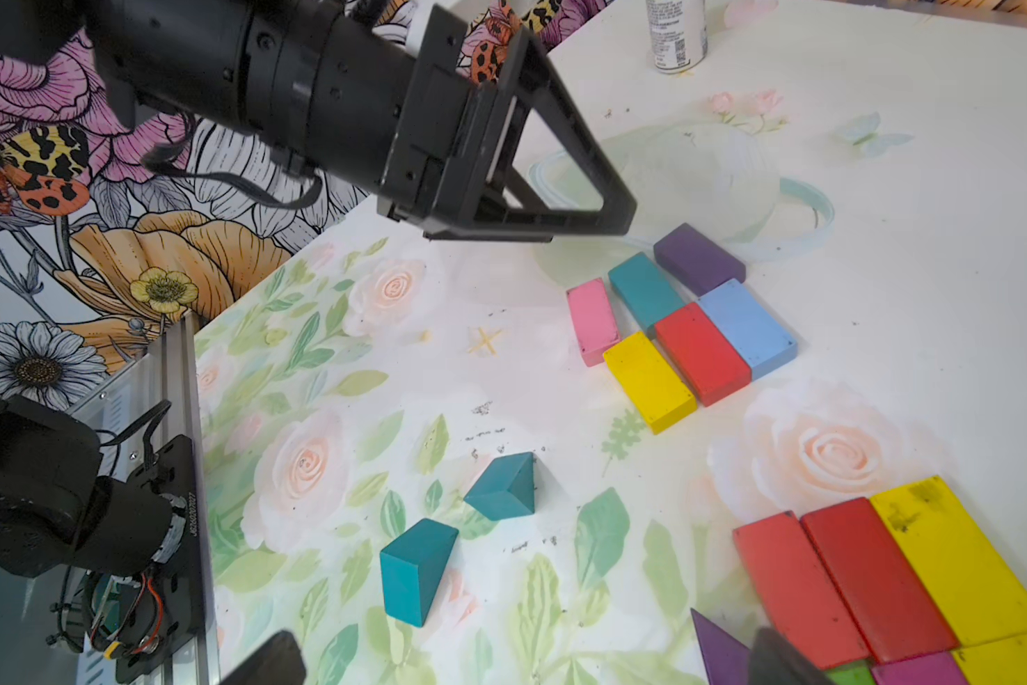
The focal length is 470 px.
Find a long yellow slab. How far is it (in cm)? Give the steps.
Pixel: (657, 391)
Endpoints: (622, 340), (678, 421)
Apparent span = sqrt((678 - 622)**2 + (421 - 340)**2) = 98 px
Actual span ~ 6.1 cm
Distance = focal length * actual span / apparent span = 470 * 6.1 / 98 = 29.3 cm
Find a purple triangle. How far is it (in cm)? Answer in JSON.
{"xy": [722, 649], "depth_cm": 19.6}
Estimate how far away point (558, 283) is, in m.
0.38
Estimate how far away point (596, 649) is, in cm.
24.0
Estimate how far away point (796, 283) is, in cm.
29.9
